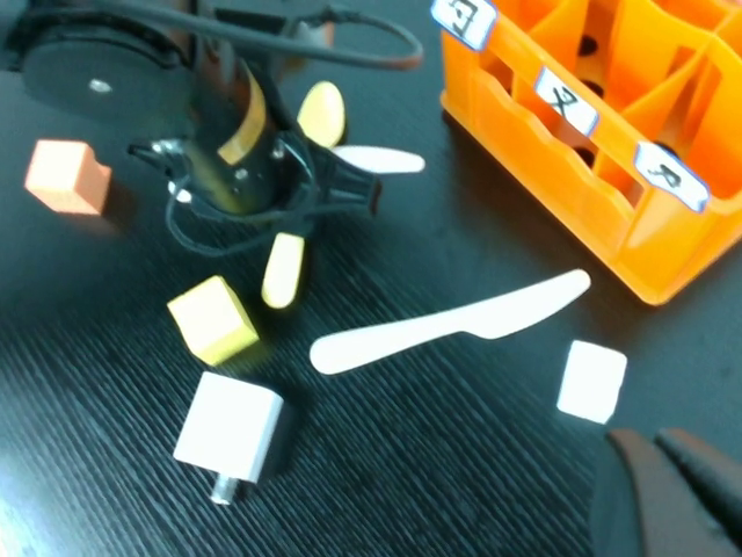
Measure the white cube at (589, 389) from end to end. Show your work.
True size ≈ 4.2 cm
Edges: (582, 418), (601, 346)
Apparent size = sqrt((601 - 582)^2 + (418 - 346)^2) = 74 px
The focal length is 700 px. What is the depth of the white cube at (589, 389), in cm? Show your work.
Depth = focal length * true size / apparent size = 700 * 4.2 / 74 = 39.7 cm
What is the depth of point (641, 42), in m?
0.37
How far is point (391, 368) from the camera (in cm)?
42.0
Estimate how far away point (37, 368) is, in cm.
44.9
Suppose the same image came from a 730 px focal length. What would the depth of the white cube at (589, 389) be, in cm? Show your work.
Depth = focal length * true size / apparent size = 730 * 4.2 / 74 = 41.4 cm
